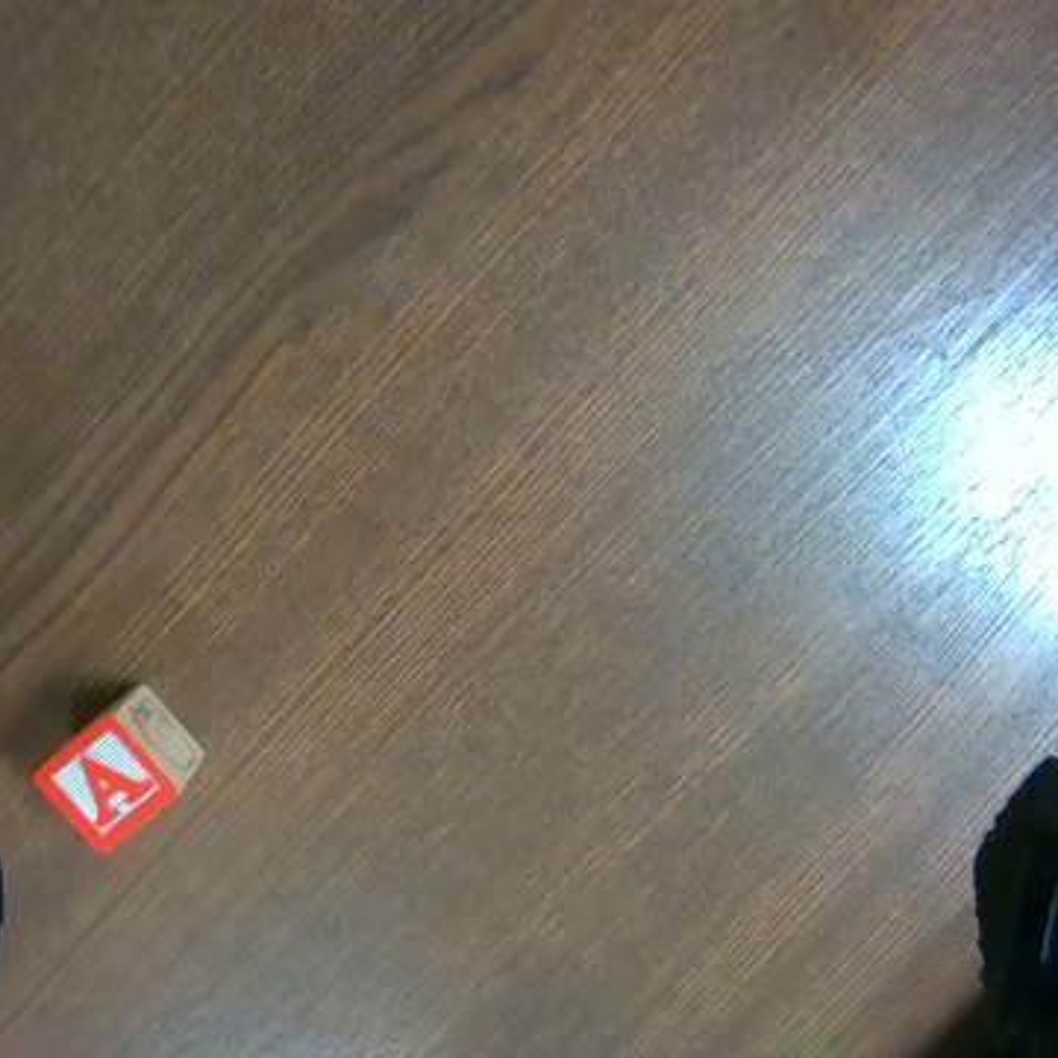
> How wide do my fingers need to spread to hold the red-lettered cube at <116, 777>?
Approximately 1.5 in.
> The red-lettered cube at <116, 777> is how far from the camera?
Approximately 10.3 in.
